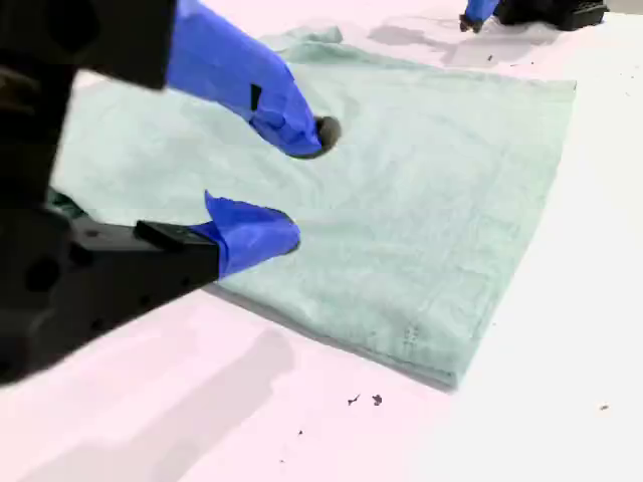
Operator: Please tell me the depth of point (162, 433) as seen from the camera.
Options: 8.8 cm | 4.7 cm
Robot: 8.8 cm
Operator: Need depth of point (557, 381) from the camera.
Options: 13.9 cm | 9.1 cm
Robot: 9.1 cm
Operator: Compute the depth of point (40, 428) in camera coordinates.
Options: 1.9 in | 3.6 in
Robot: 3.6 in
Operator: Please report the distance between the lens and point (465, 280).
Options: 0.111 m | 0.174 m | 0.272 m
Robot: 0.111 m
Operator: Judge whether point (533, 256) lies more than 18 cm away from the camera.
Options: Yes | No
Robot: No
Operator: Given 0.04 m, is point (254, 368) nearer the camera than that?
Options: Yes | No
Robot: No
